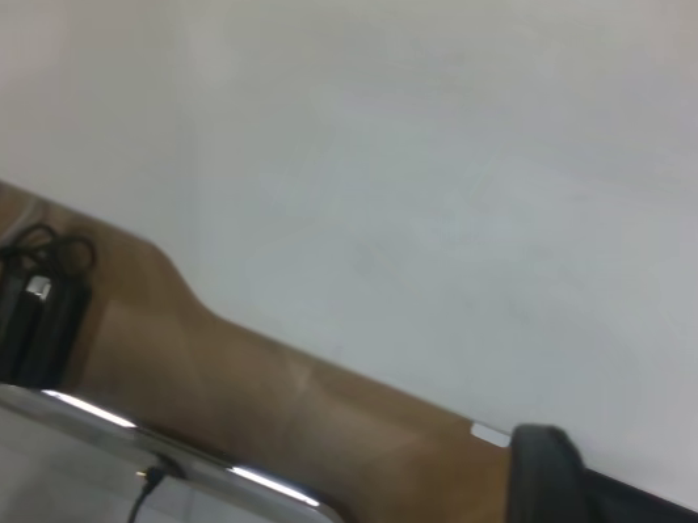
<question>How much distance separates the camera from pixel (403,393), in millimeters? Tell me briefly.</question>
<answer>Pixel (403,393) lies at roughly 416 millimeters from the camera.</answer>
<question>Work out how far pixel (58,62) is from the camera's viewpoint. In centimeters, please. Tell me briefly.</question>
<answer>Looking through the camera, pixel (58,62) is about 45.9 centimeters away.</answer>
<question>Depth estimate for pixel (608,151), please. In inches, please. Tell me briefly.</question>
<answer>The estimated depth of pixel (608,151) from the camera is 17.1 inches.</answer>
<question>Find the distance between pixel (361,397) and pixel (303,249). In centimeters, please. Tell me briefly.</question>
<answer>As the crow flies, pixel (361,397) to pixel (303,249) is 107.8 centimeters.</answer>
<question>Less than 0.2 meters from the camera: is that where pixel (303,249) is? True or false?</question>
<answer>False.</answer>
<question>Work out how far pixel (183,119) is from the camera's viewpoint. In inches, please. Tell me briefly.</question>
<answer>From the lens, pixel (183,119) is about 17.7 inches away.</answer>
